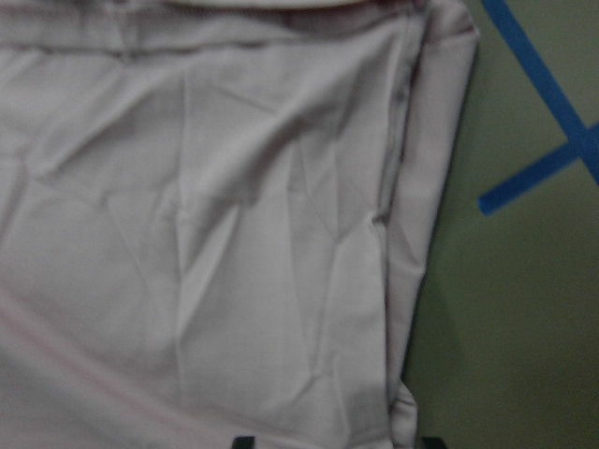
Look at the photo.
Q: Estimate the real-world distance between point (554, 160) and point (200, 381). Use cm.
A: 21.2 cm
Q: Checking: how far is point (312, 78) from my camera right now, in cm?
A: 22.7 cm
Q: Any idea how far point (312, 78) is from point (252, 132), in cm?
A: 4.2 cm
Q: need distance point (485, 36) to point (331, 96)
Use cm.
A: 8.3 cm
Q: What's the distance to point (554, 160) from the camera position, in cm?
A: 21.6 cm
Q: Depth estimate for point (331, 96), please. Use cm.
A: 22.6 cm
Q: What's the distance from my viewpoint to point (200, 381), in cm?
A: 22.6 cm
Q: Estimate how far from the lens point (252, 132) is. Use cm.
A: 22.8 cm
